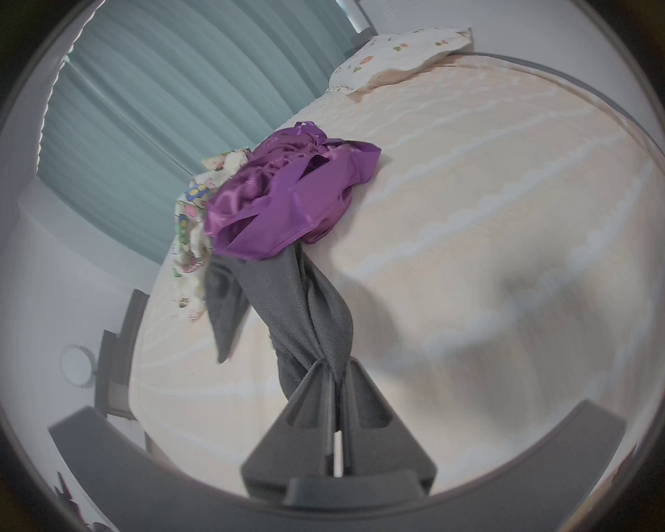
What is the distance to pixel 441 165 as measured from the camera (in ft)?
0.499

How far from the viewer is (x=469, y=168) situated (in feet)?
0.436

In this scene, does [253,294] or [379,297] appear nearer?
[379,297]

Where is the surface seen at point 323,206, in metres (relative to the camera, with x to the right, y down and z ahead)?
(-0.007, -0.053, 0.157)

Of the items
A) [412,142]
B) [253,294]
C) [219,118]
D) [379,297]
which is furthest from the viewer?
[219,118]

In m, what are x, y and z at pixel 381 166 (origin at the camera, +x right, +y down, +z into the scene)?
(0.061, -0.121, 0.197)

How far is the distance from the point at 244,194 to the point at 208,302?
156 millimetres

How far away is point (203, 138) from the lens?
3.438 feet

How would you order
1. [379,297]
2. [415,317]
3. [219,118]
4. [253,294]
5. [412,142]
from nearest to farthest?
[415,317]
[379,297]
[253,294]
[412,142]
[219,118]

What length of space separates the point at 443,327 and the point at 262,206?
0.164 meters

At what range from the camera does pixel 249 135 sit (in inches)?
45.11

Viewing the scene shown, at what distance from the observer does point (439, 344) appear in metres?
0.095

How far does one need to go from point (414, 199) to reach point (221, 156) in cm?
32.8

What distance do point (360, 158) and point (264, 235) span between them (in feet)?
0.417

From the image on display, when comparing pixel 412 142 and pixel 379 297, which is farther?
pixel 412 142

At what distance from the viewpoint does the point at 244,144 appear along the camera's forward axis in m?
1.195

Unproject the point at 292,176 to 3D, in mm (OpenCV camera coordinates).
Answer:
(-35, -79, 146)

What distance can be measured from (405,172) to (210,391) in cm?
36.6

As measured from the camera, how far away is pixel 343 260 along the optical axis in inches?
6.47

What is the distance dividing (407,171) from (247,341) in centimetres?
26.0

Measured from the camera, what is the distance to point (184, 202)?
21.2cm

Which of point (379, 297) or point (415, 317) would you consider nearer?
point (415, 317)

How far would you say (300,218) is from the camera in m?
0.150
